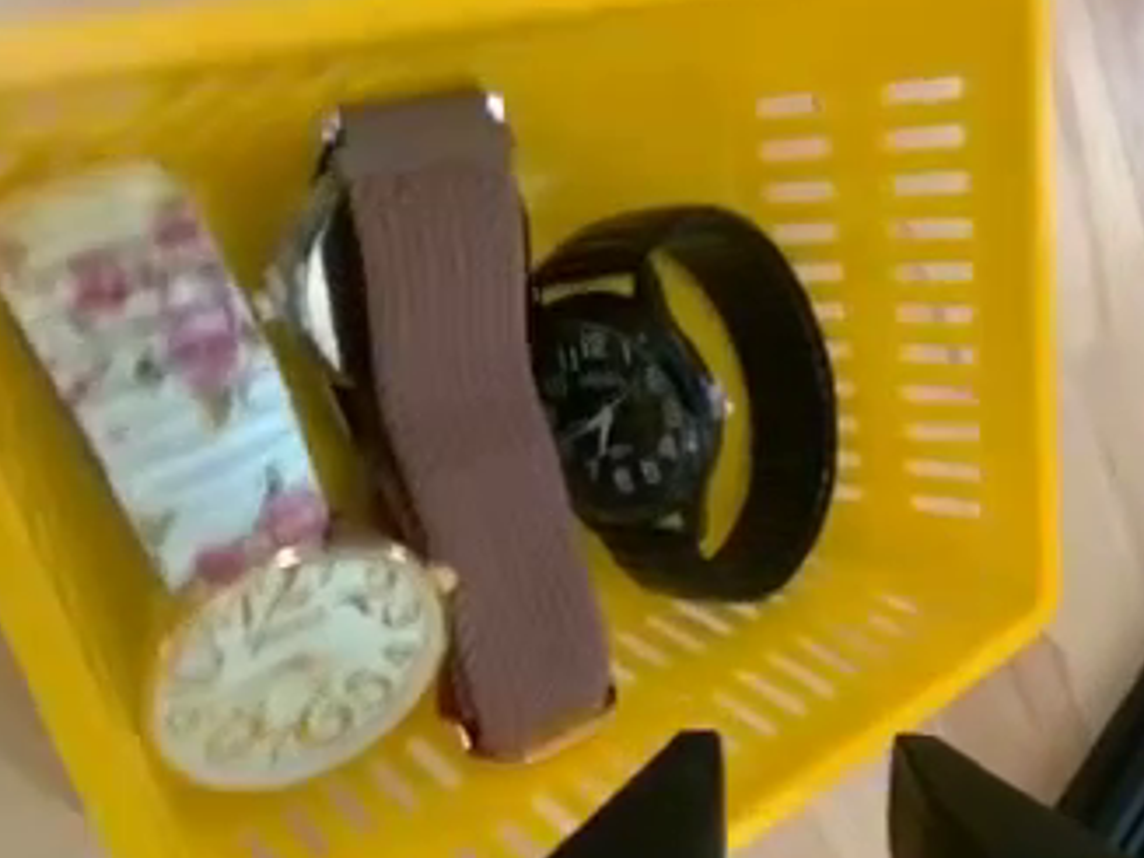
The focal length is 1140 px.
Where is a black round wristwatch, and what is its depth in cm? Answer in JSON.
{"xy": [624, 383], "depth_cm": 17.2}
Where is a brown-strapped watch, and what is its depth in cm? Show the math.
Position in the image: (400, 278)
Endpoints: (369, 106), (495, 756)
Apparent size = √((495 - 369)² + (756 - 106)²) = 662 px
Actual size ≈ 8.9 cm
Distance from the camera = focal length · actual size / apparent size = 1140 · 8.9 / 662 = 15.3 cm
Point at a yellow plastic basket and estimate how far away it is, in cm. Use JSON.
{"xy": [806, 89], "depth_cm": 18.5}
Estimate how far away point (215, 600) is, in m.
0.126
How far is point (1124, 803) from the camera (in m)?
0.343
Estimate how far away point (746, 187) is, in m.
0.200
